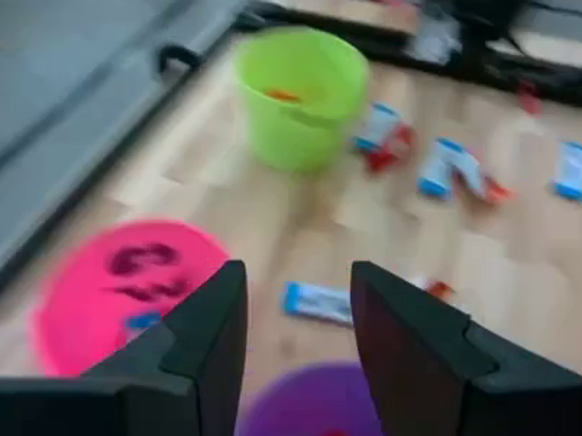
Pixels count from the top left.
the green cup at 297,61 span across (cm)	13.1
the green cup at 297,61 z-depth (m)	0.592
